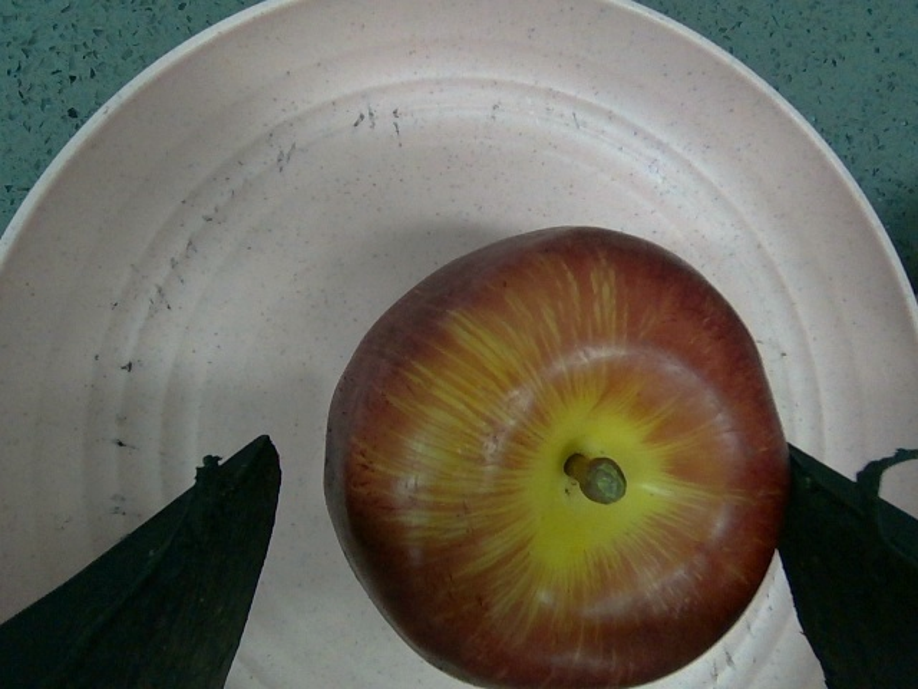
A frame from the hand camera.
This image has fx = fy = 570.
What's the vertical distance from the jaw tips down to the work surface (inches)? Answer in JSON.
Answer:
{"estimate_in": 1.8}
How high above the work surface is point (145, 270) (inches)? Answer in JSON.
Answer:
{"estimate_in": 0.0}
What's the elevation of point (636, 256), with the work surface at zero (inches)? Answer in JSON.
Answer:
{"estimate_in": 2.7}
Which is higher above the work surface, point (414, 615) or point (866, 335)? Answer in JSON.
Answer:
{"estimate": "point (414, 615)"}
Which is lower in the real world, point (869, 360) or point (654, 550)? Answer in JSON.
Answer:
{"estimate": "point (869, 360)"}
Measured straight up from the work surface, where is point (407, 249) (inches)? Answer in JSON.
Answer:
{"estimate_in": 0.0}
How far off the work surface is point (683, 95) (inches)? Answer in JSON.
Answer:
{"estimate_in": 0.8}
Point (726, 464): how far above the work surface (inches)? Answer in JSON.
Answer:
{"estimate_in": 2.9}
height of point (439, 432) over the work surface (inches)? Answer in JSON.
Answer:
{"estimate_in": 2.7}
